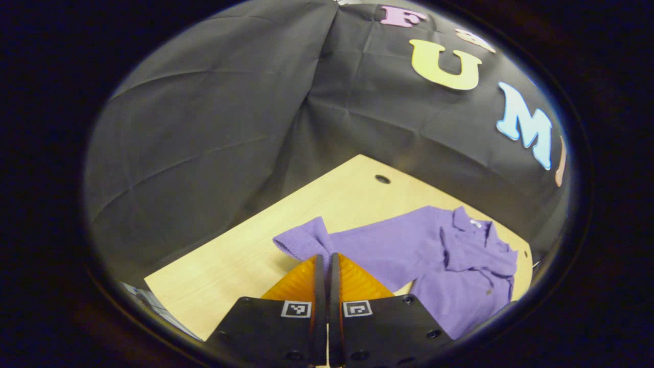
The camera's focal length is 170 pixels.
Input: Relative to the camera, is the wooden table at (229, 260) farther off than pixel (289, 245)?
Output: Yes
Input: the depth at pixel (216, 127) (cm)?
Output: 53.3 cm
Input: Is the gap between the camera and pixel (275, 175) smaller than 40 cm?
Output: No
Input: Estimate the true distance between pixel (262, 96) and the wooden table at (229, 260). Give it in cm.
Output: 78.0 cm
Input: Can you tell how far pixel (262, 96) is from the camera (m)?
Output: 0.630 m
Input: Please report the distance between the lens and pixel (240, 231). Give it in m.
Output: 0.237 m
